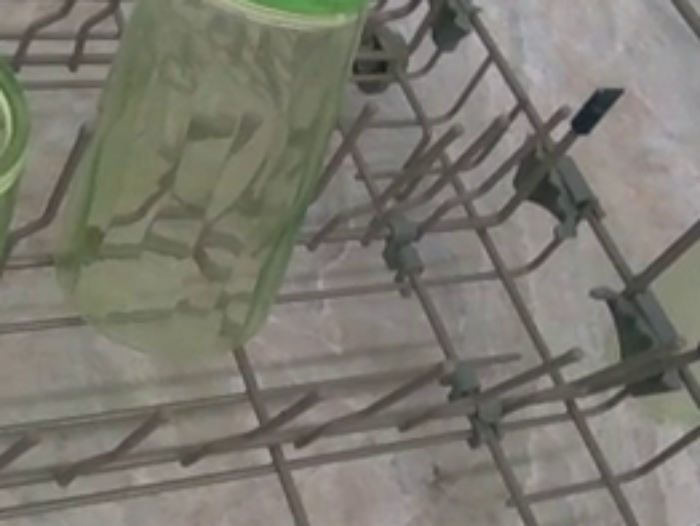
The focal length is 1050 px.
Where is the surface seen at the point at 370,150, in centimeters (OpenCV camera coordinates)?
(0.8, -5.6, 54.2)

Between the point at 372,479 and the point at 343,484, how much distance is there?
0.01 meters

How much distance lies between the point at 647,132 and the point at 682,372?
0.27 metres

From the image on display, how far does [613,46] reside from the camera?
2.271 ft

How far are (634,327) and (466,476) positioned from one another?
0.09m

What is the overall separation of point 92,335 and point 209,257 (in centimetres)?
9.8

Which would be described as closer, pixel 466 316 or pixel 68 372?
pixel 68 372

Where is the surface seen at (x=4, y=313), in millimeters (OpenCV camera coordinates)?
(-135, 20, 396)

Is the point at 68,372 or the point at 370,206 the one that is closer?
the point at 68,372

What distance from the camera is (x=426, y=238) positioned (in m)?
0.52

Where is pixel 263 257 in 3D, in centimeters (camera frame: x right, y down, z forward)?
(-2.9, -0.2, 34.2)

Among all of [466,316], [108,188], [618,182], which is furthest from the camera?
[618,182]

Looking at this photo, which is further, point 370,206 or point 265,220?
point 370,206

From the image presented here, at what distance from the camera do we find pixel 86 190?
13.09 inches

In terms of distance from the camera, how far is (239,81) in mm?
289

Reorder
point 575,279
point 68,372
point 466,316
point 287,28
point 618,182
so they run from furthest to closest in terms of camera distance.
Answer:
point 618,182 → point 575,279 → point 466,316 → point 68,372 → point 287,28

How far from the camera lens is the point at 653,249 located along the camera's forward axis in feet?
1.91

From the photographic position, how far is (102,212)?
1.082 feet

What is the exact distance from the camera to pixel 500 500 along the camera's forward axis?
1.450ft

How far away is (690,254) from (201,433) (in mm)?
210

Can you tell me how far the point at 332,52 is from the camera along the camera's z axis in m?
0.29

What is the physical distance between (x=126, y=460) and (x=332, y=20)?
0.18 meters

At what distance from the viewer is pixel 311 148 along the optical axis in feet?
1.04
